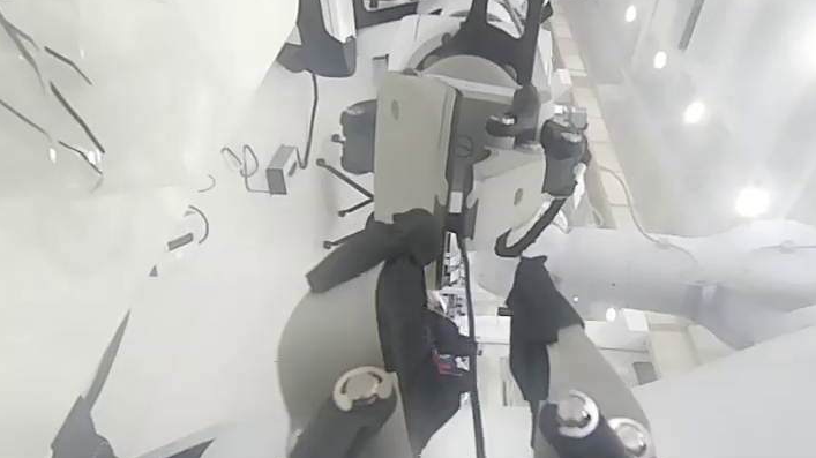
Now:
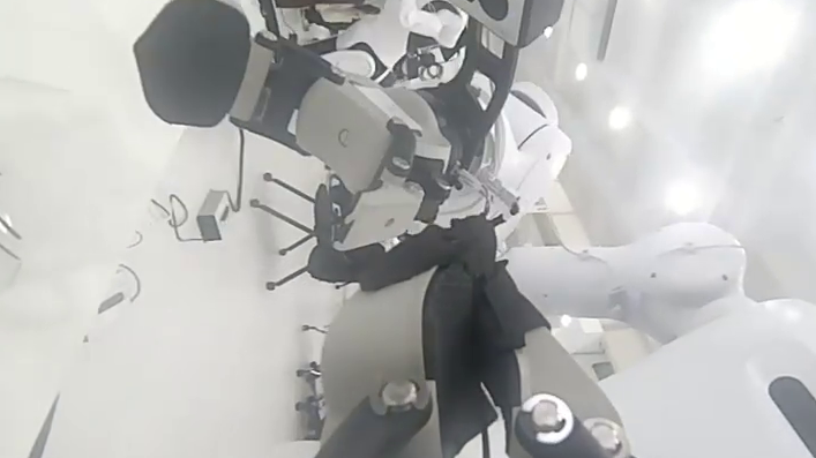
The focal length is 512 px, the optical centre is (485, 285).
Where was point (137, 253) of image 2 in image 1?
[208, 197]
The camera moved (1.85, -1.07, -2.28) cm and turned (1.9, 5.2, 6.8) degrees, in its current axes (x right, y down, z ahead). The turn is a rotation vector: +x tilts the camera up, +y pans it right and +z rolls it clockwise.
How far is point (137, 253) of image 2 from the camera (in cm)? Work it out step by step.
Same point in image 1: (208, 197)
Lens distortion: small
Without the rotation = (208, 197) rotated by (-1.9, -5.2, -6.8) degrees = (138, 248)
Parallax in y = 248 − 253 = -5 px, too small to triangulate
Estimated depth ≈ 165.1 cm
